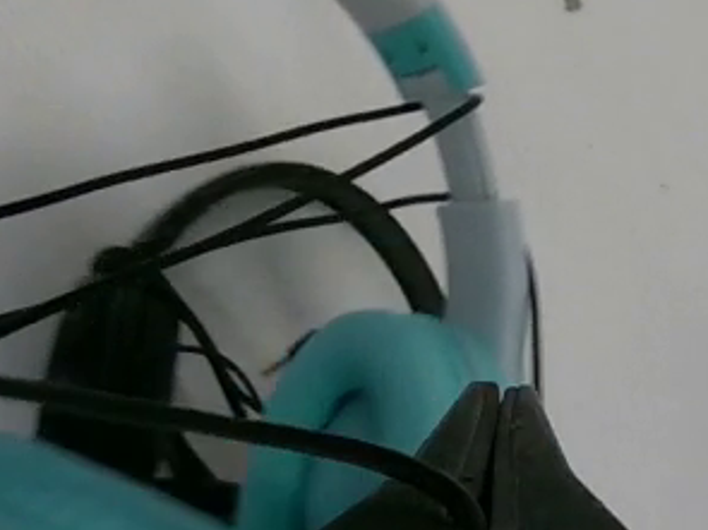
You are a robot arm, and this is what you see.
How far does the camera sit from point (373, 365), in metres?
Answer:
0.225 metres.
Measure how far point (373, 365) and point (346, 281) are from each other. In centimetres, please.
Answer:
My estimate is 17.2 centimetres.
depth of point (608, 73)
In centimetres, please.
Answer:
Depth: 46.7 centimetres.
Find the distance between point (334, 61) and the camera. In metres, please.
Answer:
Depth: 0.408 metres.
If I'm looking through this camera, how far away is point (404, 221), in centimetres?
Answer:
Approximately 41.1 centimetres.
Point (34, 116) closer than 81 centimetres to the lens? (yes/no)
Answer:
Yes.
